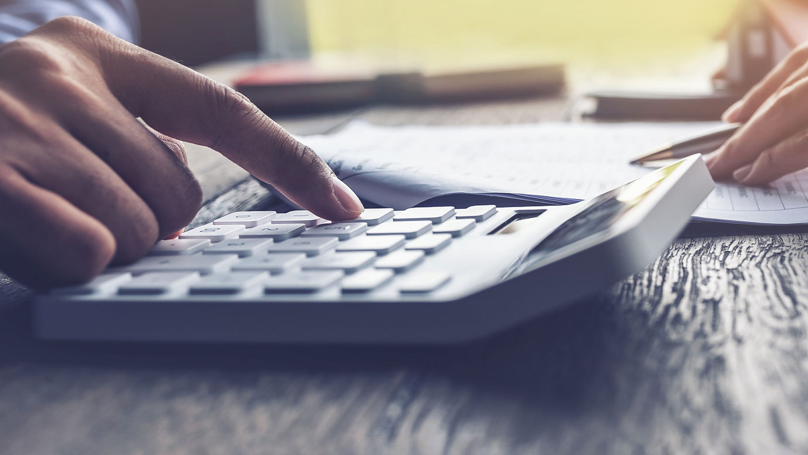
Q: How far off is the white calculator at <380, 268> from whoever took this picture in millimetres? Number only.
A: 245
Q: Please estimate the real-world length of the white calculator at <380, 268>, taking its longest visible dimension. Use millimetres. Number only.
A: 161
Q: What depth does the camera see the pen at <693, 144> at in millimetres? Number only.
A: 420
